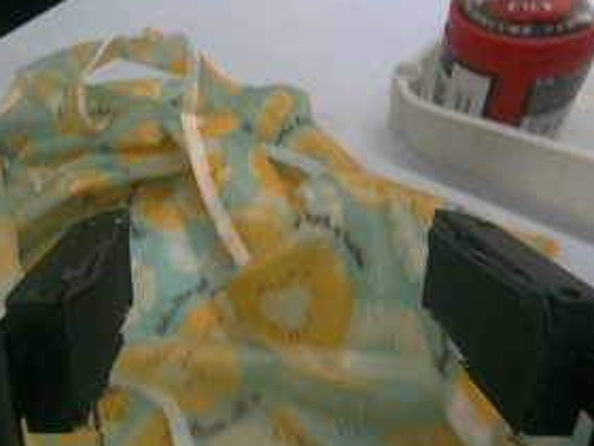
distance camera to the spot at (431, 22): 355 millimeters.
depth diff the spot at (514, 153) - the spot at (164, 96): -36 millimeters.
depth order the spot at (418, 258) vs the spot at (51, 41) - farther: The spot at (51, 41).
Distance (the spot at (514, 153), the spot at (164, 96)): 186 millimeters.
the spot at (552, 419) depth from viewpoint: 78 millimeters.
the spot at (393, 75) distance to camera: 255 millimeters.
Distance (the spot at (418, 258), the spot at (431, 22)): 255 millimeters.
